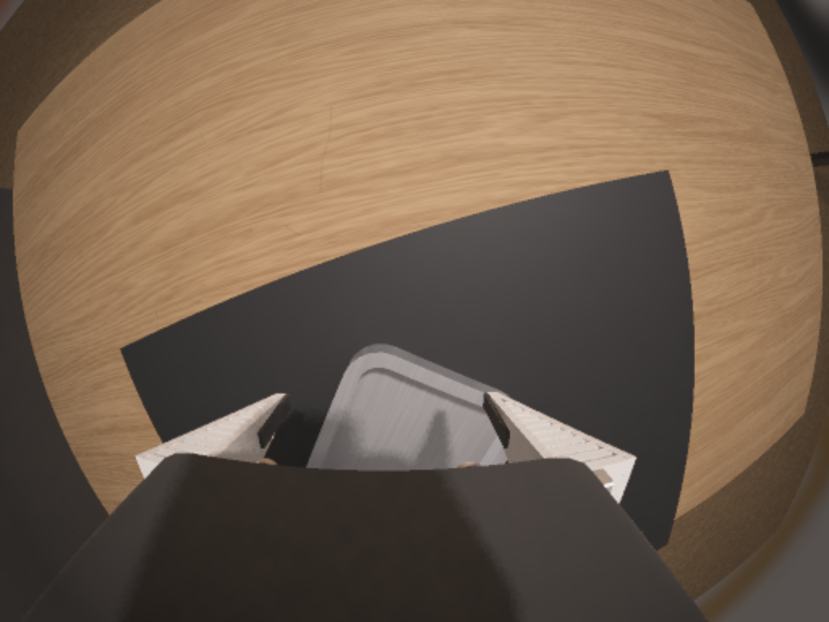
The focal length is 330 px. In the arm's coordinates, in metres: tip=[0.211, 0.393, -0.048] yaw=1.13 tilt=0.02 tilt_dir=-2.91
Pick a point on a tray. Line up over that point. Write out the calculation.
Tray: at (405, 417)
Where the gripper would land: (389, 365)
Gap right in the picture ≈ 0.008 m
Gap up in the picture ≈ -0.035 m
Picture right, in the arm's axes = (cos(yaw), sin(yaw)) = (cos(1.13), sin(1.13)) = (0.427, 0.904)
Picture up, in the arm's axes = (-sin(yaw), cos(yaw)) = (-0.904, 0.427)
Move = gap right * picture right + gap up * picture up = 0.008 * (0.427, 0.904) + (-0.035) * (-0.904, 0.427) = (0.035, -0.008) m
New position = tip + move = (0.211, 0.393) + (0.035, -0.008) = (0.246, 0.385) m
Distance to move = sqrt(0.035^2 + (-0.008)^2) = 0.036 m
Lined up before moving (within 0.02 m)? 0.036 >= 0.02, so no
